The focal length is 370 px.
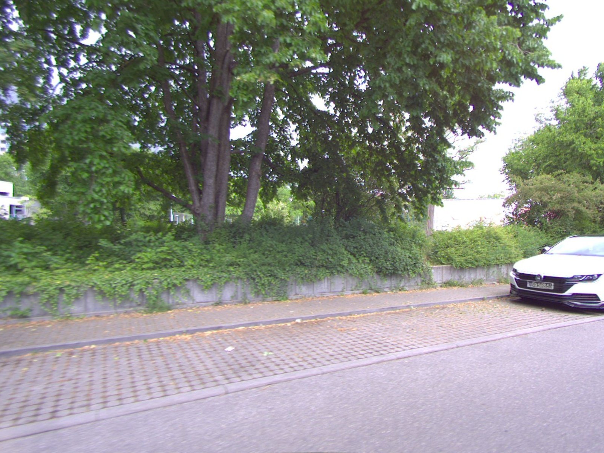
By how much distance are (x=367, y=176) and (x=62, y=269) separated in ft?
31.1

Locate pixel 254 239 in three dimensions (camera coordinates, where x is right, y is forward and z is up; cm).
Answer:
(-106, 848, -28)

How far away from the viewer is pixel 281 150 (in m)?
12.6

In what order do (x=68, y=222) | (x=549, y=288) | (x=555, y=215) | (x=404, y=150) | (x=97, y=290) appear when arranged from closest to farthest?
(x=97, y=290), (x=549, y=288), (x=68, y=222), (x=404, y=150), (x=555, y=215)

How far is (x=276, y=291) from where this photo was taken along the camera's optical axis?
24.3ft

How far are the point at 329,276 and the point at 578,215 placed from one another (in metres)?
11.2

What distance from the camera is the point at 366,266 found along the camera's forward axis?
329 inches

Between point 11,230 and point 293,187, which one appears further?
point 293,187

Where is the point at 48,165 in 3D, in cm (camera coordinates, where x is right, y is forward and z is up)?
(-713, 1084, 166)

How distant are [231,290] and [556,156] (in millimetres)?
24352

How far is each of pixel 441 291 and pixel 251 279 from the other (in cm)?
416

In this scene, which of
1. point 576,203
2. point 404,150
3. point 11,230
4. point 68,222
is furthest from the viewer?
point 576,203

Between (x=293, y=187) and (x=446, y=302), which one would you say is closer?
(x=446, y=302)

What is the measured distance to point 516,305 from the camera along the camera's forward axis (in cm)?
692

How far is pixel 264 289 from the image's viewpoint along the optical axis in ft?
24.1

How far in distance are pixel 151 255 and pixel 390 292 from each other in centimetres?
484

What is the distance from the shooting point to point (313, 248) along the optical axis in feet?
26.8

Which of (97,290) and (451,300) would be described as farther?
(451,300)

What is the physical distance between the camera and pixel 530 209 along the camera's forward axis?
13612mm

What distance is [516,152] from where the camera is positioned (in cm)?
2421

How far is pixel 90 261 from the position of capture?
20.9 ft

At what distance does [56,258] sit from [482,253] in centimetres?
971

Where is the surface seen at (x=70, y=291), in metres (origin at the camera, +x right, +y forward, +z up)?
(-3.50, 5.81, -0.95)
